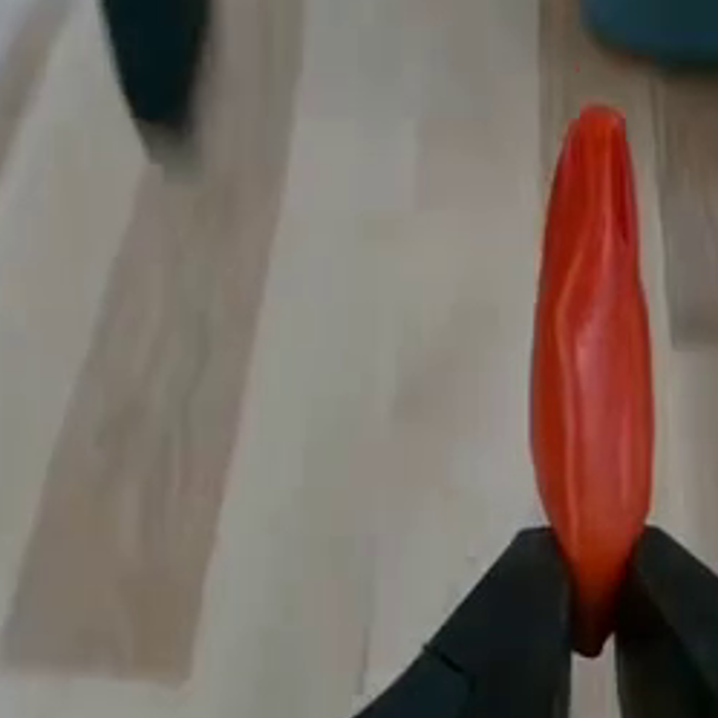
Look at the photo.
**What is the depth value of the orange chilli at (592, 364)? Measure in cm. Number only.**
9.9

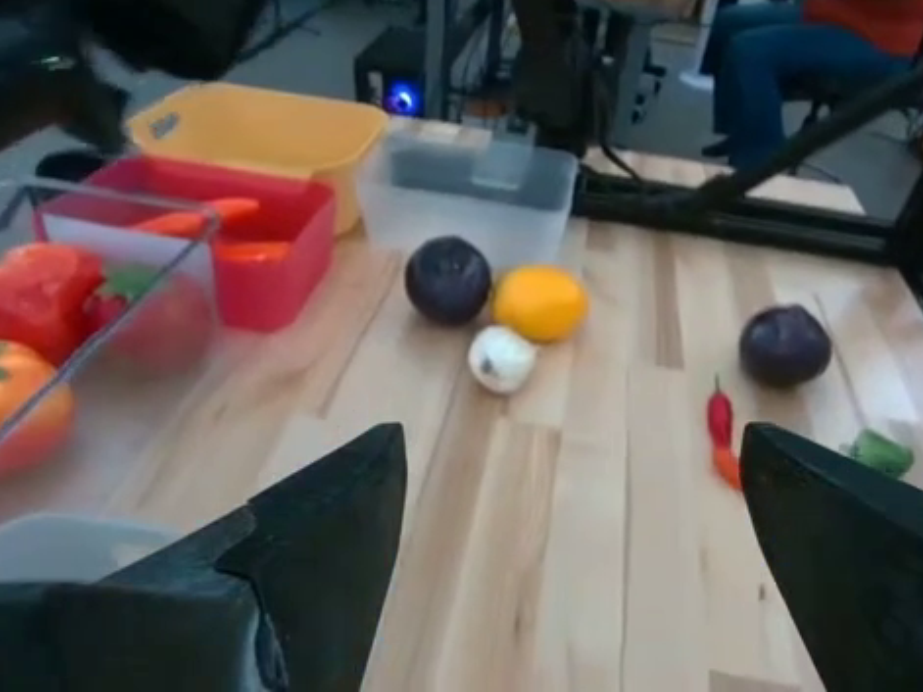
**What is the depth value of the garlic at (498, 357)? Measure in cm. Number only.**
43.0

